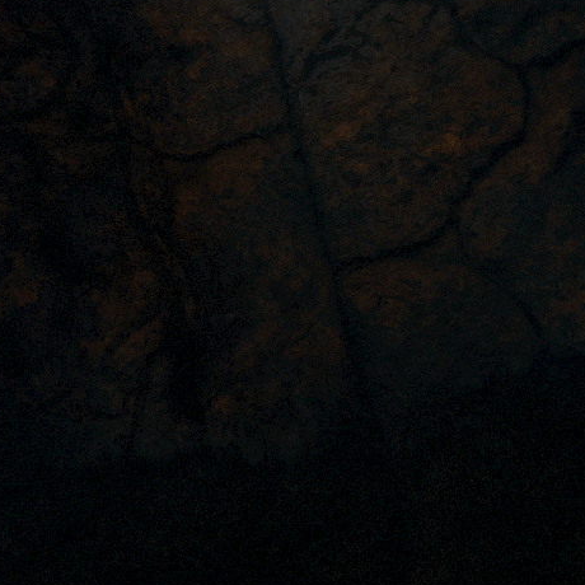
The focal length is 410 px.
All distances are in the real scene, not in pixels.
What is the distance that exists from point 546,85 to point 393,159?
136 centimetres

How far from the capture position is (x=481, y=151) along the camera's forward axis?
313 cm

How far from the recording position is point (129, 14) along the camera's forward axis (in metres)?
3.07

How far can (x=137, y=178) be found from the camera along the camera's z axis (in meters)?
3.29

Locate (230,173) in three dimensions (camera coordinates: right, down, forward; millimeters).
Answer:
(-524, -1021, 3369)

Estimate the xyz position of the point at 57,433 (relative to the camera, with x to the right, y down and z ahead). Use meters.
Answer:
(-1.97, 1.16, 3.52)

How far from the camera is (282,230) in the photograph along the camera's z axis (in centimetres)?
343

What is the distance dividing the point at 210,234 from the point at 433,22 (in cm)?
248

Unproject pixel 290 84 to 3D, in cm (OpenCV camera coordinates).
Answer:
(-2, -183, 341)

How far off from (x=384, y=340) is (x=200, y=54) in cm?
275

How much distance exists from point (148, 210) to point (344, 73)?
1.98m

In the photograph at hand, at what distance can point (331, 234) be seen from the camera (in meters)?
3.42

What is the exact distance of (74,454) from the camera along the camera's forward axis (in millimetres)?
3499

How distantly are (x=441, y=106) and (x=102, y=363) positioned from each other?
3.59 metres

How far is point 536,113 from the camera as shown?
3171 mm

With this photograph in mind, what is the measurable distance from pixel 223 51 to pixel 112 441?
3.39 m

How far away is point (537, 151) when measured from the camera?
128 inches

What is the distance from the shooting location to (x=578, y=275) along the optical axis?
326cm

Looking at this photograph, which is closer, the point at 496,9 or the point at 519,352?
the point at 519,352
